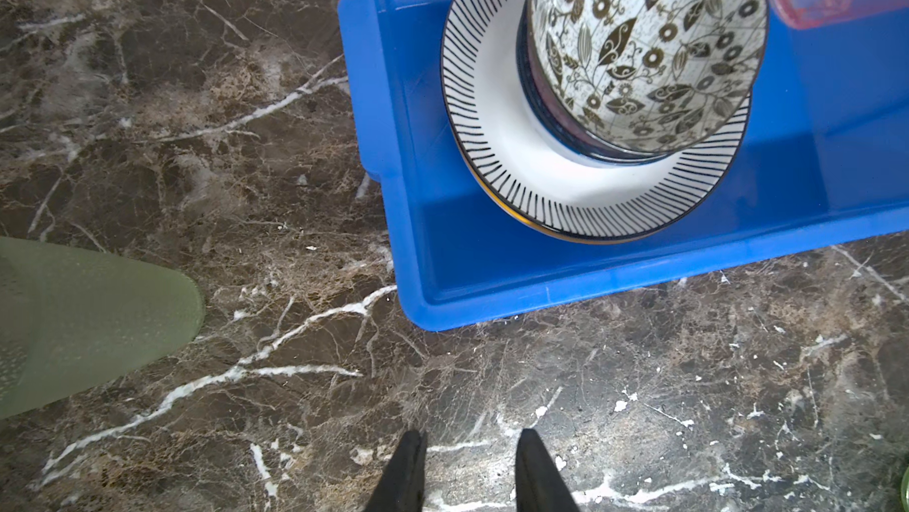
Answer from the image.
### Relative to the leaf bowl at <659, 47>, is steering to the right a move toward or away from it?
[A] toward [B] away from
[A] toward

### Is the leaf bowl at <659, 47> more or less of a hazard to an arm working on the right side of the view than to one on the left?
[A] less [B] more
[B] more

